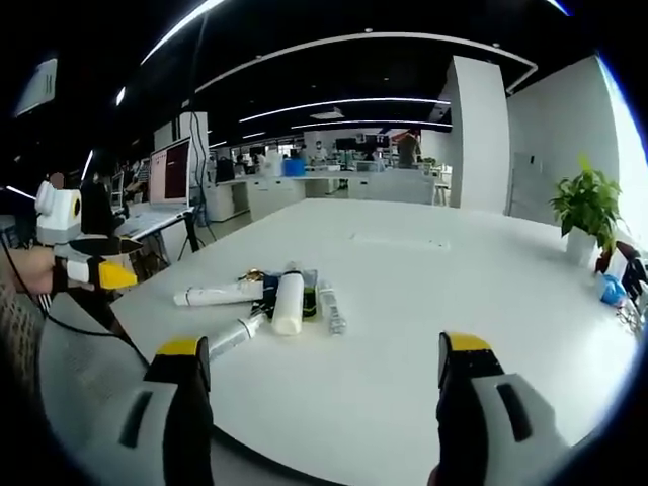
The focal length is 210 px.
Question: If I'm looking through this camera, how far away is point 366,404 in feet?
Answer: 0.6 feet

Question: If I'm looking through this camera, how far away is point 339,124 in feet?
Answer: 16.3 feet

Question: If I'm looking through this camera, how far away is point 170,153 in feet?
Answer: 1.9 feet

Question: If I'm looking through this camera, how far away is point 247,221 in feet?
Answer: 11.2 feet

